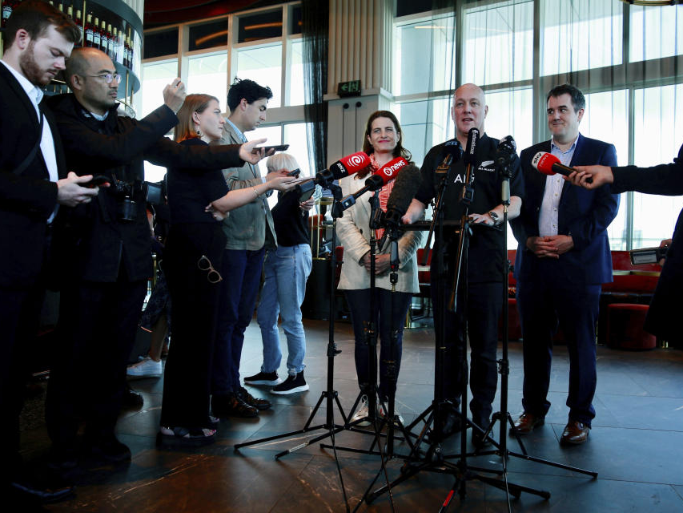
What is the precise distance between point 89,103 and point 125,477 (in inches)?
55.3

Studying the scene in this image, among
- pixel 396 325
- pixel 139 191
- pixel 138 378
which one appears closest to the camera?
pixel 139 191

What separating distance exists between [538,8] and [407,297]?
21.6 feet

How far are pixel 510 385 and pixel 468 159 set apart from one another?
219 centimetres

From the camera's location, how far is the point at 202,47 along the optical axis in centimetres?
1049

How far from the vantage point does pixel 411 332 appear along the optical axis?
19.7 ft

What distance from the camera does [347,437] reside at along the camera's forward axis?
8.40 ft

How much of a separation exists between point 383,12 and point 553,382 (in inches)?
267

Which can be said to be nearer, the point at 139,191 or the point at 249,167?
the point at 139,191

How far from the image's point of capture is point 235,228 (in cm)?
281

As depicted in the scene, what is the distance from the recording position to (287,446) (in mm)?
2419

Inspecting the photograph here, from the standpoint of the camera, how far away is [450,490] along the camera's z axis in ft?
6.40

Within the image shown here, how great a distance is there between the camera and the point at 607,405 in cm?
320

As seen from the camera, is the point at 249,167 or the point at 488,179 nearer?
the point at 488,179

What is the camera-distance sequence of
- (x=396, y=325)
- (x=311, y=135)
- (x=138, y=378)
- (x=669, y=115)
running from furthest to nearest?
(x=311, y=135), (x=669, y=115), (x=138, y=378), (x=396, y=325)

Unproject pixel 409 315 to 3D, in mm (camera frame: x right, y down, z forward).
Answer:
(811, 701, 6506)

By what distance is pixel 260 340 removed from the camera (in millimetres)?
5506

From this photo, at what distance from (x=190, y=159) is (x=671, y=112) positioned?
21.9ft

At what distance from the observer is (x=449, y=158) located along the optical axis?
1.94 metres

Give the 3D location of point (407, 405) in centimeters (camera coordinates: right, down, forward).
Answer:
(39, 87, 320)

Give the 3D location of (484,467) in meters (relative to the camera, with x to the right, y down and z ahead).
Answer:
(0.57, 0.84, 2.17)

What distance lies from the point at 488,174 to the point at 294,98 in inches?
309

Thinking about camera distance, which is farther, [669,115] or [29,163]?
[669,115]
